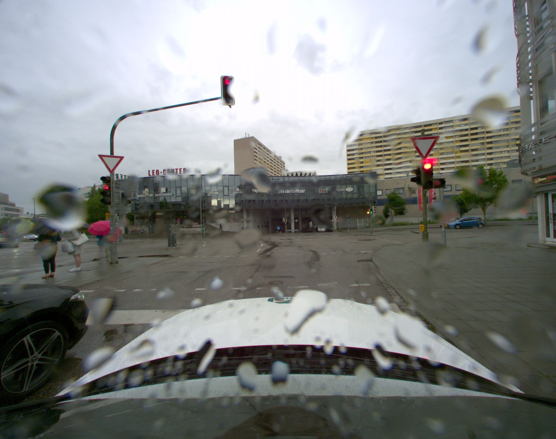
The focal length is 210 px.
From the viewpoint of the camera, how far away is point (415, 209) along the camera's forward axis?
49383 millimetres

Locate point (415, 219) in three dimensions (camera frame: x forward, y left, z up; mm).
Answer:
(49442, -31822, -205)

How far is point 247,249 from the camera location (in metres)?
11.8

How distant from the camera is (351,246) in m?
11.7

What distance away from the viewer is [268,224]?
60192 millimetres

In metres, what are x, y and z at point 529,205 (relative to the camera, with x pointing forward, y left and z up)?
(32.57, -38.69, 2.00)

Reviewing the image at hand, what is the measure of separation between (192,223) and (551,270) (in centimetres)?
4656

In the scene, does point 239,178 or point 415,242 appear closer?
point 415,242

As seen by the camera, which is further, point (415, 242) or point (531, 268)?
point (415, 242)

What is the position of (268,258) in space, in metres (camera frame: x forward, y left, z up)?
(8.59, 0.53, -1.63)

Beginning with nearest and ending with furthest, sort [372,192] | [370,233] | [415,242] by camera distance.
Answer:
[415,242]
[370,233]
[372,192]

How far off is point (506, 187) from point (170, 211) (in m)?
61.7

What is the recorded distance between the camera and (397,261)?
6959mm

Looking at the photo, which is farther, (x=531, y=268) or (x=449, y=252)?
(x=449, y=252)

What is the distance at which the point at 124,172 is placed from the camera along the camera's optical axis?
830cm

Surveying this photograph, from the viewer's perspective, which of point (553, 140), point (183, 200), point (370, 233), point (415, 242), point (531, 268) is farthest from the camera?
point (183, 200)

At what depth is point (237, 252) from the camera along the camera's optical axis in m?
10.7

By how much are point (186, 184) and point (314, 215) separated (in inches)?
1281

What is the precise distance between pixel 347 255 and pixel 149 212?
54.0 meters

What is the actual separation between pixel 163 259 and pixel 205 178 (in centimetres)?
3699

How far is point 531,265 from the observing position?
567 cm

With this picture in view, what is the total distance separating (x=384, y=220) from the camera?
45.1 meters

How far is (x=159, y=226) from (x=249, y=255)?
44980 millimetres
